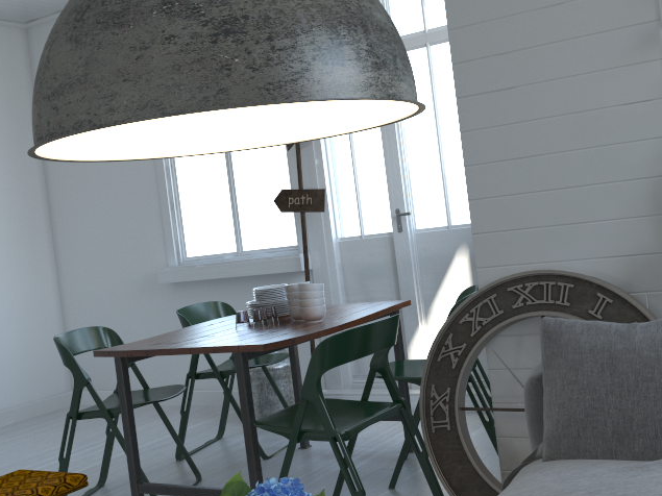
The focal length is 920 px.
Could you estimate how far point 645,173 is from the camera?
365cm

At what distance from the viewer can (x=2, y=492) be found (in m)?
3.52

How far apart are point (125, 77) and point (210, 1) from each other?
14 centimetres

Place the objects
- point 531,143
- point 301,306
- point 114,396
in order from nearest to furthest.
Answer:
point 531,143
point 301,306
point 114,396

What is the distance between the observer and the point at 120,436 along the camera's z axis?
4.95 metres

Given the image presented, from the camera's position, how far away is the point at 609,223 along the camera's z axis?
3734mm

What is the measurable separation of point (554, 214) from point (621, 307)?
18.7 inches

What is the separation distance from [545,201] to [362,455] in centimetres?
241

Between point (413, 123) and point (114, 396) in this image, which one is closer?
point (114, 396)

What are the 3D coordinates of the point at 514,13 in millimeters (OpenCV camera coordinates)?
(759, -975, 3858)

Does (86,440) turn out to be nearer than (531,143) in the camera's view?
No

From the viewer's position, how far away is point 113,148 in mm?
1595

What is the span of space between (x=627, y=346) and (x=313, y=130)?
190 cm

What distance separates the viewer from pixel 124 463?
20.2 ft

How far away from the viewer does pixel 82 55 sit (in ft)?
3.86

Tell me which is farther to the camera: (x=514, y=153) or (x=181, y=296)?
(x=181, y=296)

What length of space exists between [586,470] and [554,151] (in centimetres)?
139

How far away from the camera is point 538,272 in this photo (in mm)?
3830

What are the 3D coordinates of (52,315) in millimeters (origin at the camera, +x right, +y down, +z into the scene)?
(-2643, 639, 8686)

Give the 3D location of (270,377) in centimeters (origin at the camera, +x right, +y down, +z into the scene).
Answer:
(-42, 90, 643)

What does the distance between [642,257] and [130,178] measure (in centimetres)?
545

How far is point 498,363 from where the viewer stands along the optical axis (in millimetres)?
4026

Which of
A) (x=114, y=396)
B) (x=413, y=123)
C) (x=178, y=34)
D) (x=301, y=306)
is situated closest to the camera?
(x=178, y=34)
